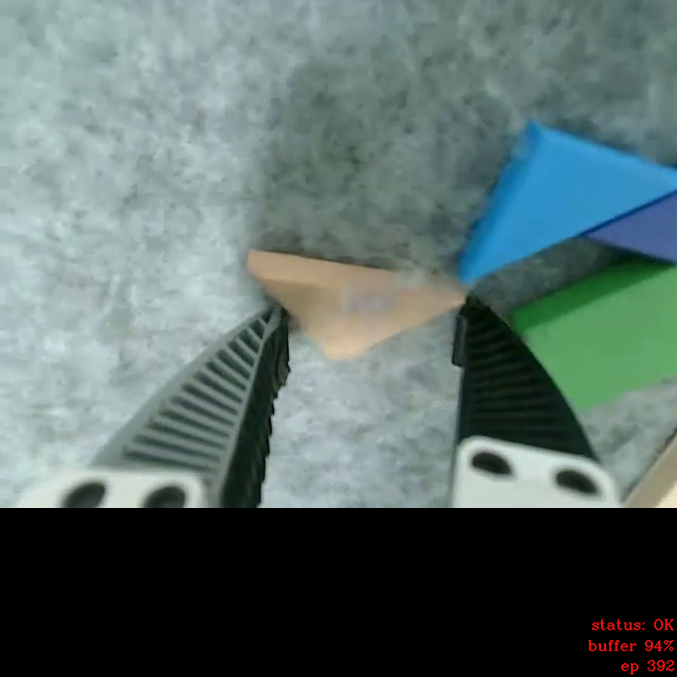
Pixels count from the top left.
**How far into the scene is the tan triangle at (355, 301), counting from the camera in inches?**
Close to 4.3 in.

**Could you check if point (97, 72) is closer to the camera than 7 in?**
Yes

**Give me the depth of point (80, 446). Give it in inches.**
Point (80, 446) sits about 5.4 in away.

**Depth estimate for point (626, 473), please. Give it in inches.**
Roughly 5.9 in.

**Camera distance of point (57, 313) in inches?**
Roughly 4.4 in from the viewpoint.

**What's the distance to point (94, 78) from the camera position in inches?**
About 3.3 in.

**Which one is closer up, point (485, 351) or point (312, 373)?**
Point (485, 351), by the look of it.

